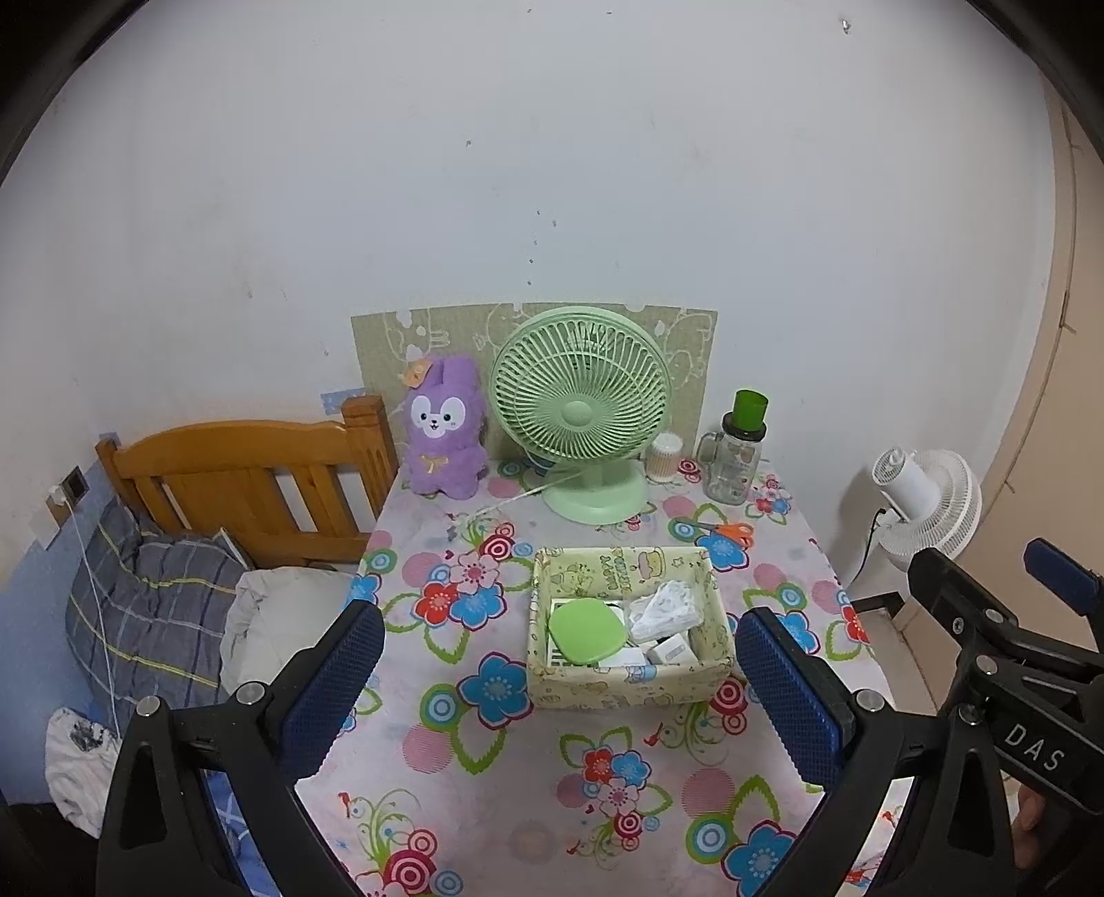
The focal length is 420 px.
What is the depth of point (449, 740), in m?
0.37
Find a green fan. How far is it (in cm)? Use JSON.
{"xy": [583, 415], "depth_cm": 47.4}
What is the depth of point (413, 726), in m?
0.38
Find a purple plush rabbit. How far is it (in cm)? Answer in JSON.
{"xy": [441, 432], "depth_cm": 62.4}
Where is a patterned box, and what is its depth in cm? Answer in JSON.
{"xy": [624, 679], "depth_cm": 34.5}
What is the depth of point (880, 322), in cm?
60.3
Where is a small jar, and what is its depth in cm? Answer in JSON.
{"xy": [664, 457], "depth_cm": 68.5}
